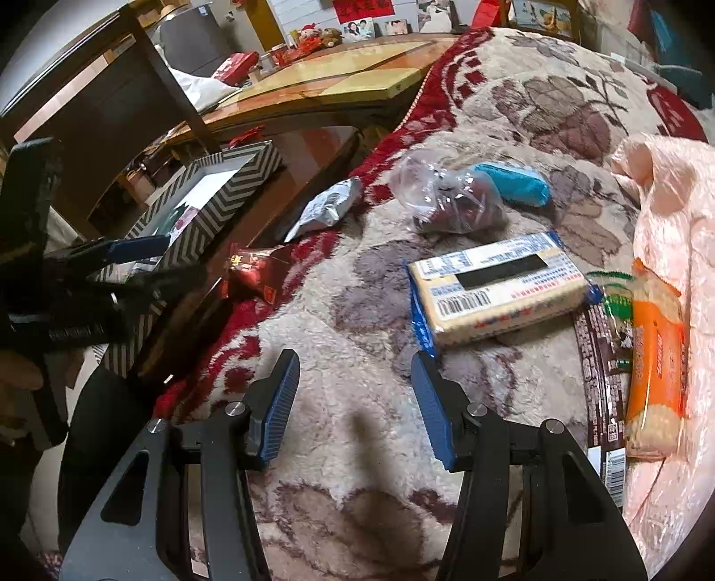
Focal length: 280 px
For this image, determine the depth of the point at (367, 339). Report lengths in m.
0.162 m
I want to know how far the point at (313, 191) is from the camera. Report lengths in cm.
28.2 cm
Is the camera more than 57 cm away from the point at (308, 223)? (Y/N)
N
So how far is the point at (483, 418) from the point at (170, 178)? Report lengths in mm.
2751 mm
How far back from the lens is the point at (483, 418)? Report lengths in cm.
7.3 cm
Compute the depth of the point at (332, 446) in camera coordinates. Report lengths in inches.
5.5 in
